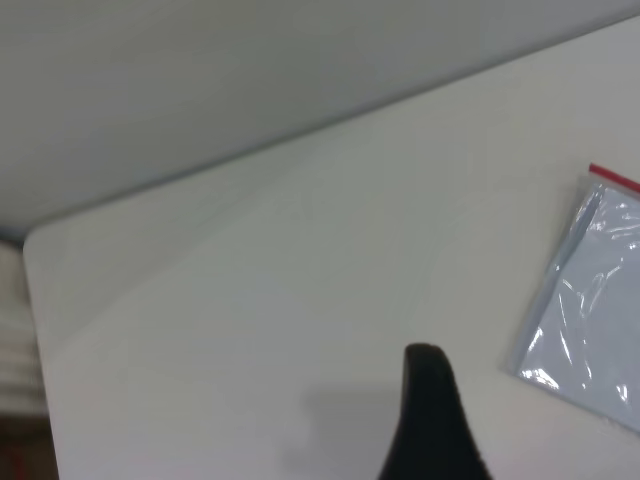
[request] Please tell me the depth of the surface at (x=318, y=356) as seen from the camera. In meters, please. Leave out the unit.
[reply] 0.655
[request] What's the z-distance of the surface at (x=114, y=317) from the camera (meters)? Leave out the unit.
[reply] 0.697
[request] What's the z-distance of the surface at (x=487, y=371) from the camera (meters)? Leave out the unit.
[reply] 0.628
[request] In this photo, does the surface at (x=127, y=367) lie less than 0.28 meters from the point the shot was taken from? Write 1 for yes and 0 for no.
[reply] 0
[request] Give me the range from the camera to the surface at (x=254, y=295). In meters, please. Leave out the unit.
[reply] 0.682
